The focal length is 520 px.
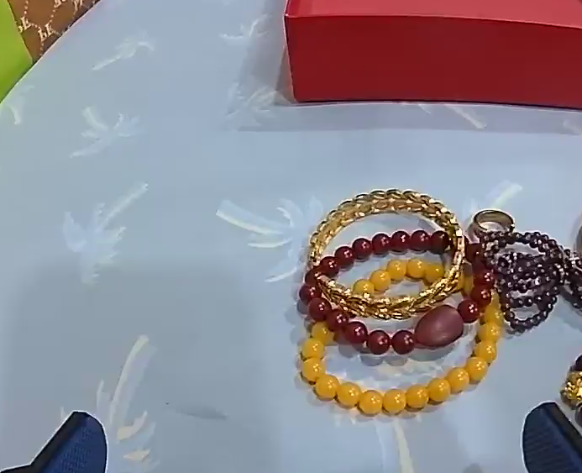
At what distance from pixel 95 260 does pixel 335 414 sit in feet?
0.384

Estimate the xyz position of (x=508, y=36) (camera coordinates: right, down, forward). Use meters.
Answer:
(0.102, -0.096, 0.216)

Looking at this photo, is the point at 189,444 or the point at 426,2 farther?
the point at 426,2

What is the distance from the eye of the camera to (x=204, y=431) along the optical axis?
15.3cm

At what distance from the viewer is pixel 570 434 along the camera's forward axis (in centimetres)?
8.9

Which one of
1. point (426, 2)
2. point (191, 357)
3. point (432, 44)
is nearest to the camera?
point (191, 357)

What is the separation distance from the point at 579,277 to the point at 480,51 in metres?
0.121

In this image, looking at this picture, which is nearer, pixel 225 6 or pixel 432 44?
pixel 432 44

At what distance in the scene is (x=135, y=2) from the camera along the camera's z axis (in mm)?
393

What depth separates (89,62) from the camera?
1.065 feet

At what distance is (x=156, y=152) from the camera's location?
247mm

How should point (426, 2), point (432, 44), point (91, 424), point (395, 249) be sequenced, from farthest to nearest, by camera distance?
1. point (426, 2)
2. point (432, 44)
3. point (395, 249)
4. point (91, 424)

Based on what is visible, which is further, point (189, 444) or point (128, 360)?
point (128, 360)

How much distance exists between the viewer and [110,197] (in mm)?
229

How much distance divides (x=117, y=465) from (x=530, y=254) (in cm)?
16.4

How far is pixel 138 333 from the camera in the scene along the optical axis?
18.0 cm

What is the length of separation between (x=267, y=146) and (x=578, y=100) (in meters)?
0.165

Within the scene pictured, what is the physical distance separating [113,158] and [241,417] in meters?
0.153

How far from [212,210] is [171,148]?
0.052 meters

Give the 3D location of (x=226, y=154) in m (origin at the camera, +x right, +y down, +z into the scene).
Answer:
(-0.031, -0.039, 0.241)

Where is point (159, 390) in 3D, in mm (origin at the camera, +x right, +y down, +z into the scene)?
(-45, 51, 164)

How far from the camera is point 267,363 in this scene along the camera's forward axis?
16.8cm

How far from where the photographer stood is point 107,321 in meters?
0.184
